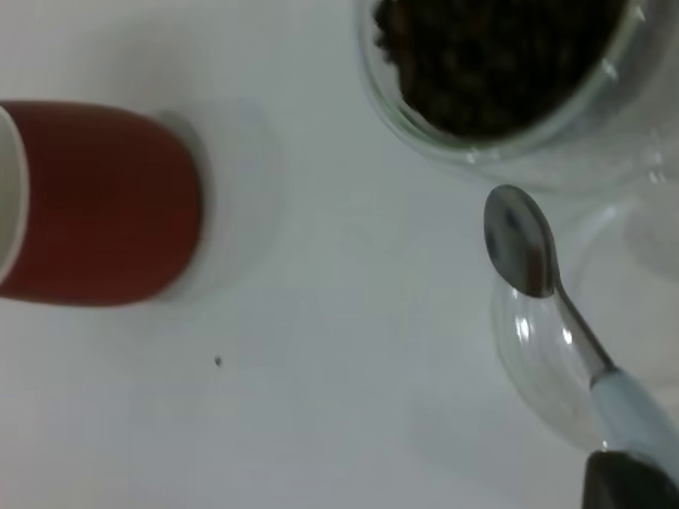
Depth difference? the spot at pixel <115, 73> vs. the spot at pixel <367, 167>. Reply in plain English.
Just about 11.5 centimetres.

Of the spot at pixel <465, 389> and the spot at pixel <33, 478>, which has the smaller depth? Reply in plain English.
The spot at pixel <465, 389> is in front.

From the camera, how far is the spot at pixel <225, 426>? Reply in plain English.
I'd estimate 40.2 centimetres.

